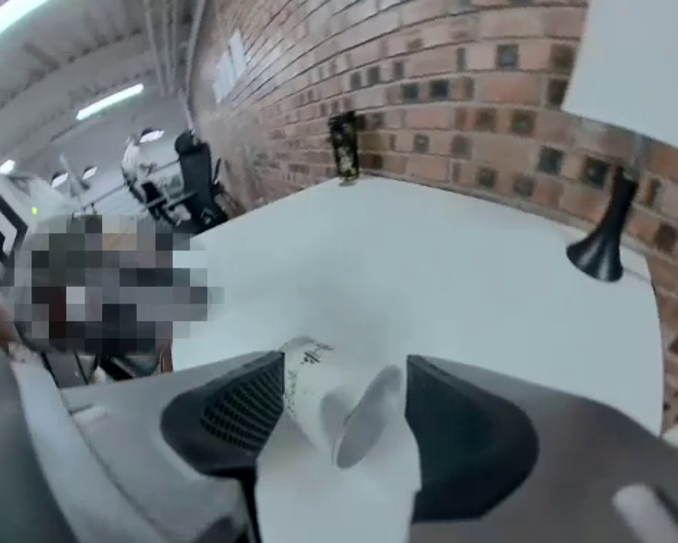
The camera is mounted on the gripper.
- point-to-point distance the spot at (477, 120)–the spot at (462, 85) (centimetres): 8
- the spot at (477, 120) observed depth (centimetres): 32
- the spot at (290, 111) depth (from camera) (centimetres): 82
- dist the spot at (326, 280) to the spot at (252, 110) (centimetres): 142
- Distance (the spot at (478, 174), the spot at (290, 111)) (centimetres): 86
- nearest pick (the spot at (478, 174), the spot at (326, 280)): spot at (326, 280)
